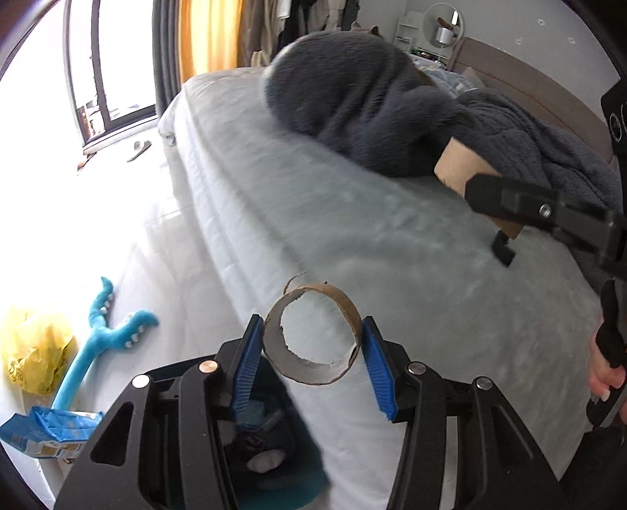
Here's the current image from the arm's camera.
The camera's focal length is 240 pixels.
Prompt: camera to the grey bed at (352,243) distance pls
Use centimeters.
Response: Approximately 18.6 cm

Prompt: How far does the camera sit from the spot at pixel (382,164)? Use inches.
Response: Approximately 9.8 in

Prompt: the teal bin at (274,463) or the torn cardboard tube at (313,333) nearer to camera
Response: The torn cardboard tube

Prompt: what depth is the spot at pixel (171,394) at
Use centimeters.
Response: Approximately 6.5 cm

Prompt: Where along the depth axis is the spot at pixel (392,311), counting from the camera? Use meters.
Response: Approximately 0.154 m

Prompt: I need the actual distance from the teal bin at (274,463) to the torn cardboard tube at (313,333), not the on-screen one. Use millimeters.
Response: Approximately 394 mm

